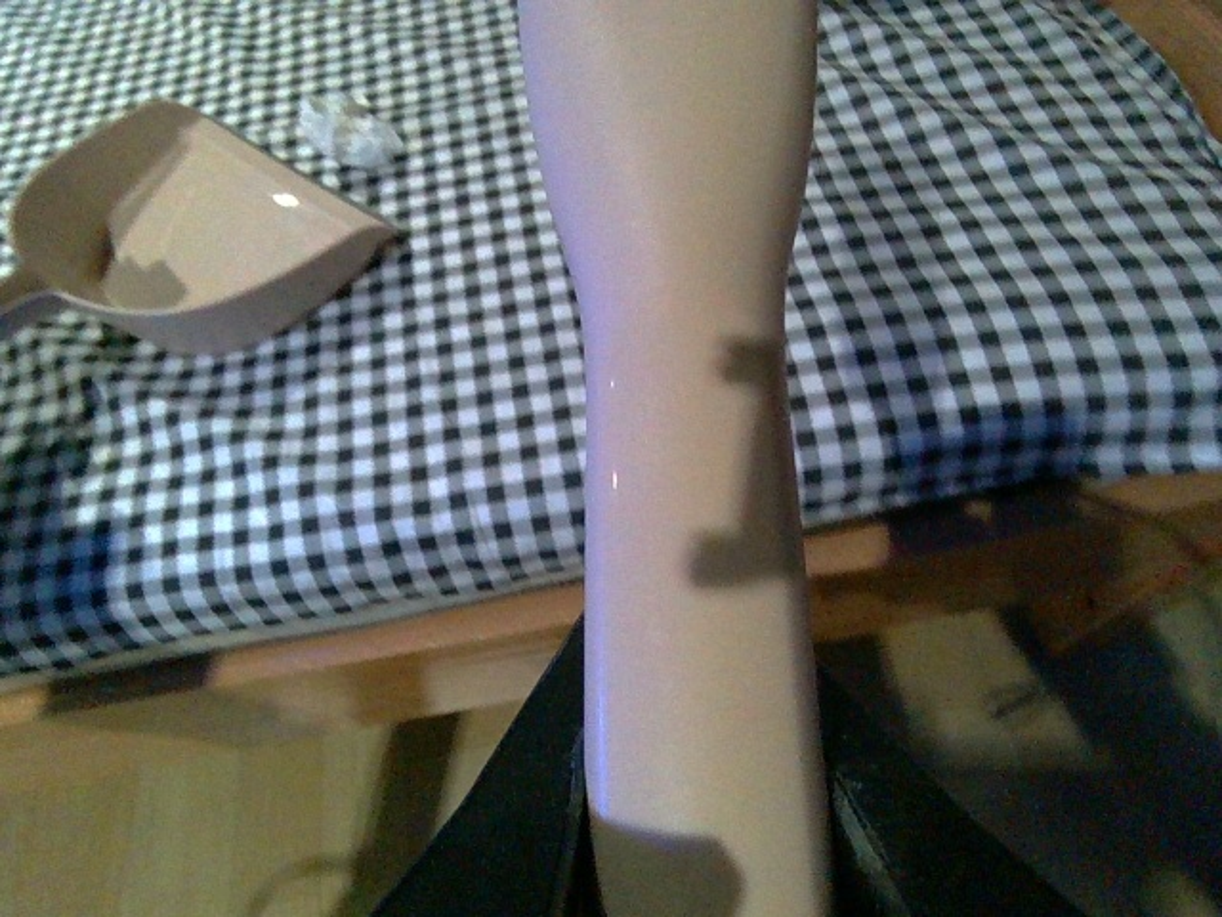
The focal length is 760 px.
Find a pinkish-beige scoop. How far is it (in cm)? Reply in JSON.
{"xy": [188, 230], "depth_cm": 52.9}
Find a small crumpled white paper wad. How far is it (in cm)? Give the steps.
Location: (348, 130)
Edge pixels: (303, 102), (388, 163)
Apparent span = √((388 − 303)² + (163 − 102)²) = 105 px
True span ≈ 6.8 cm
Depth = focal length × true span ÷ apparent span = 760 × 6.8 ÷ 105 = 49.2 cm
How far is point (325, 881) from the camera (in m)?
0.796
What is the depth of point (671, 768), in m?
0.070
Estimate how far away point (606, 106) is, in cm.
9.2
